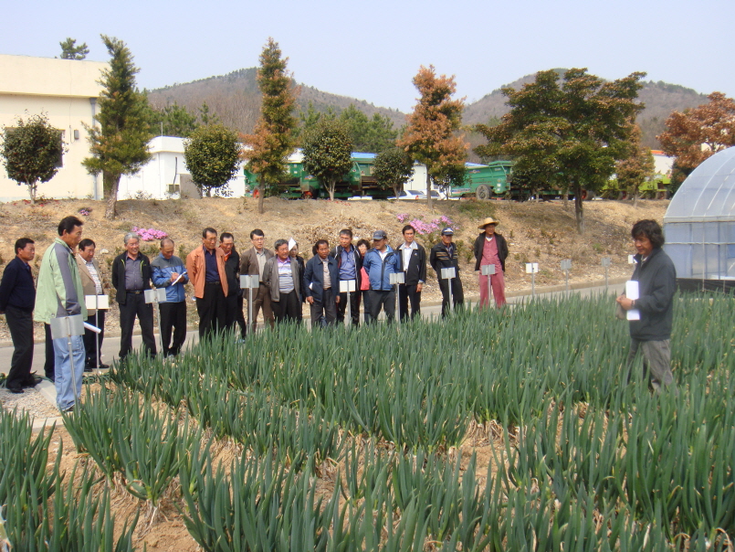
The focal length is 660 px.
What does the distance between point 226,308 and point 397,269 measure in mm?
2449

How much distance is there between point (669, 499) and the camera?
2.78 metres

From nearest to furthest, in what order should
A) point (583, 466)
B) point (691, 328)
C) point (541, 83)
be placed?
point (583, 466) < point (691, 328) < point (541, 83)

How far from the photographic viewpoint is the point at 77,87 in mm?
22109

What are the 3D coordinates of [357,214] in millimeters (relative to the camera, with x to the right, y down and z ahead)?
(-280, -1718, 18391)

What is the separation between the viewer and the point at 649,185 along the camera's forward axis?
28812 mm

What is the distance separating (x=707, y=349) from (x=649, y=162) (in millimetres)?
23241

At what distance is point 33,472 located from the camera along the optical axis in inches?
121

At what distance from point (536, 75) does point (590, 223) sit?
6077mm

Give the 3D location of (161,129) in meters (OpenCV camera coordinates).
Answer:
(-11.88, -8.43, 37.97)

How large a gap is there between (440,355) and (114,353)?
5690mm

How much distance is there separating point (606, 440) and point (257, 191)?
18.7 meters

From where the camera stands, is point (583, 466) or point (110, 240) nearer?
point (583, 466)

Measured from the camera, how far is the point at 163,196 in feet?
89.3

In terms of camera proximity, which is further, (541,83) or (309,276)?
(541,83)

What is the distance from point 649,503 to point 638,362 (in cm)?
213

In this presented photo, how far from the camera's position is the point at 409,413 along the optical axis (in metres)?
3.71

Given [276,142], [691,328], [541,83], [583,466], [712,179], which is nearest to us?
[583,466]

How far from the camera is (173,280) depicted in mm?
7605

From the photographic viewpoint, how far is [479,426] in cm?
427

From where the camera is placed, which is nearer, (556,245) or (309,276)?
(309,276)

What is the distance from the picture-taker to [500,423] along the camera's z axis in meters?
4.25

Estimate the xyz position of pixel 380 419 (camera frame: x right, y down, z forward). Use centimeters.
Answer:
(7, 83, 379)
